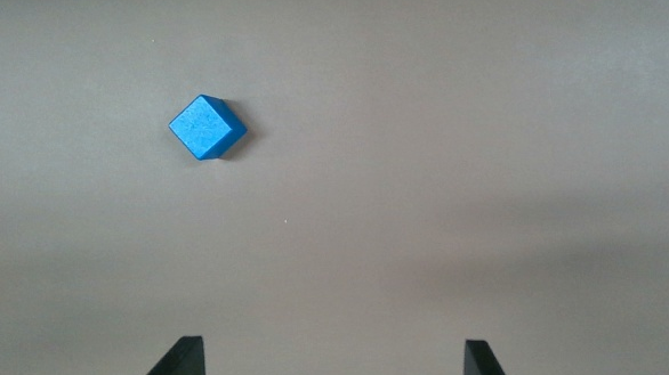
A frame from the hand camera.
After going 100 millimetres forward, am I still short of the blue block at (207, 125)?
Yep
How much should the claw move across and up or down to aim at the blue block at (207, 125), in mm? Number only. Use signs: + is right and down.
[-148, -91]
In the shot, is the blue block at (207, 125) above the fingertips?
Yep
